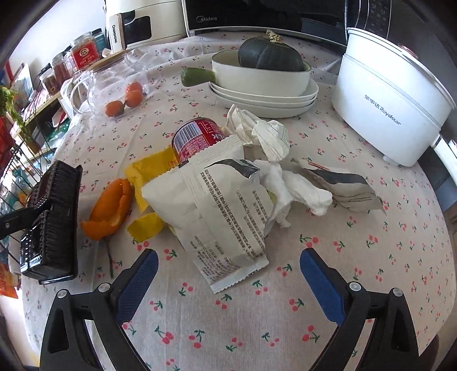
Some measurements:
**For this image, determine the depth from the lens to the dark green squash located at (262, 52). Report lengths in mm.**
It's roughly 168 millimetres from the lens.

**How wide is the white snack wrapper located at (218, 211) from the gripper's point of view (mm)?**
68 millimetres, roughly.

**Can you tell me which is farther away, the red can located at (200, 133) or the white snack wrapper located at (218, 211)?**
That would be the red can.

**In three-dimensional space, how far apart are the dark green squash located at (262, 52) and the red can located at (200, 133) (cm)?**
16.0 centimetres or so.

